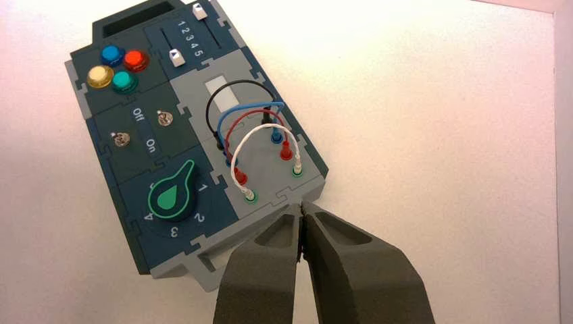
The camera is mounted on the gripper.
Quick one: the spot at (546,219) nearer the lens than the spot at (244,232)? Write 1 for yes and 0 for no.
0
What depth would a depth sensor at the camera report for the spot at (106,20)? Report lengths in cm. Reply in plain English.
Around 40.1 cm.
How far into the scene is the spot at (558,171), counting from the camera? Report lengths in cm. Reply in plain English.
That's 39.6 cm.
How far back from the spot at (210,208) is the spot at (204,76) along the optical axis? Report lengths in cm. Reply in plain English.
Depth difference is 6.0 cm.
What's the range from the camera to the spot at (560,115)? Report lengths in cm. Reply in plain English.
Somewhere near 42.4 cm.
